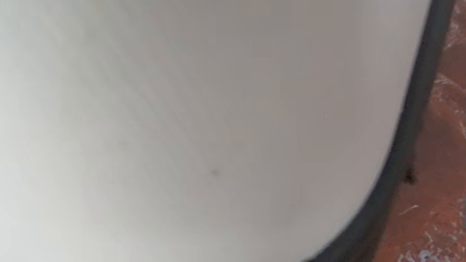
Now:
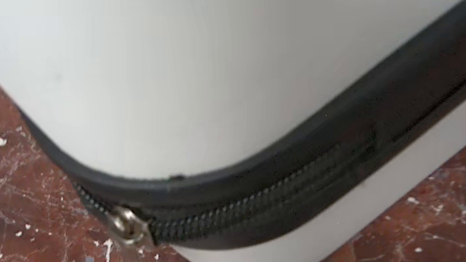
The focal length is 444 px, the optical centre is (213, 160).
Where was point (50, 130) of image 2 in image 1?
moved
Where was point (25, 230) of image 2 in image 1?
out of view
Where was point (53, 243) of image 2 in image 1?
out of view
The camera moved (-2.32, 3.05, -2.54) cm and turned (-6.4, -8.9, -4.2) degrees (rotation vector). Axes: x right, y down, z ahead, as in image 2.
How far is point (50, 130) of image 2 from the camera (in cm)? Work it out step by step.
Match in image 1: it moved, so can't triangulate
Depth by eye ≈ 10.4 cm
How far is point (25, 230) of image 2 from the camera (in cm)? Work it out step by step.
Match in image 1: out of view, so can't triangulate
Depth by eye ≈ 25.2 cm
